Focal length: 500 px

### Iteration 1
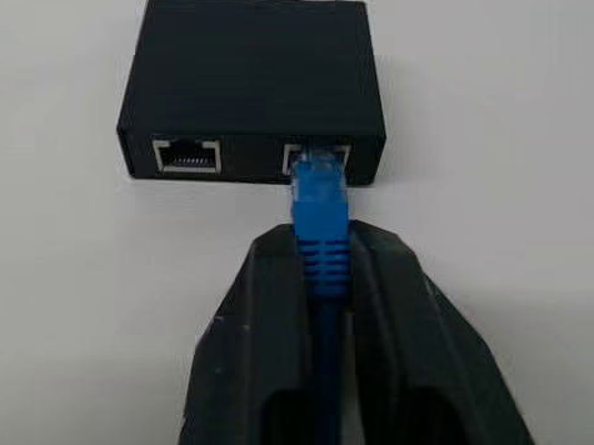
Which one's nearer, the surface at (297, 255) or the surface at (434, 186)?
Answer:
the surface at (297, 255)

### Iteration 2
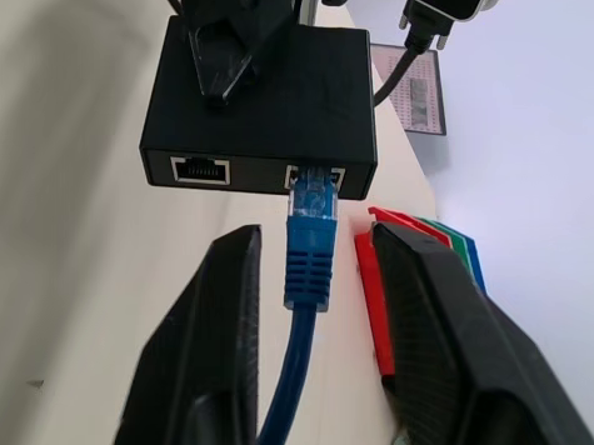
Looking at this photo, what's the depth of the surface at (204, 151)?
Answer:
10.9 centimeters
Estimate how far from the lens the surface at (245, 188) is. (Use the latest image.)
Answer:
12.2 centimeters
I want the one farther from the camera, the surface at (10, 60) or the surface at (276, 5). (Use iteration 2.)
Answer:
the surface at (10, 60)

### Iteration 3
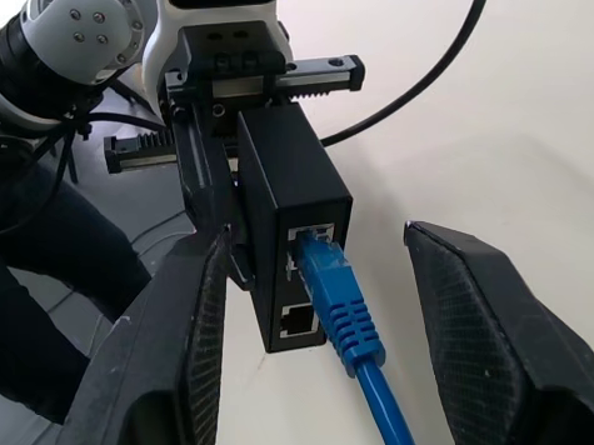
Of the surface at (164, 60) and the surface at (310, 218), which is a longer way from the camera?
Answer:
the surface at (164, 60)
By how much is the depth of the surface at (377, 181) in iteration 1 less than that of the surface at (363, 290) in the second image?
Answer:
40.3 centimeters
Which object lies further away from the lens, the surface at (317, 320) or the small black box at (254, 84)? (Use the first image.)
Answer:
the small black box at (254, 84)
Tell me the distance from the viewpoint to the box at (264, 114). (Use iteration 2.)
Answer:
11.3 centimeters
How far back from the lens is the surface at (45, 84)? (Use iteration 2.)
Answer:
21.0 centimeters
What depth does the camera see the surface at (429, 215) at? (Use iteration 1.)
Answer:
11.9 centimeters
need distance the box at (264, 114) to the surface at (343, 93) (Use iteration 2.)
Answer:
2.3 centimeters
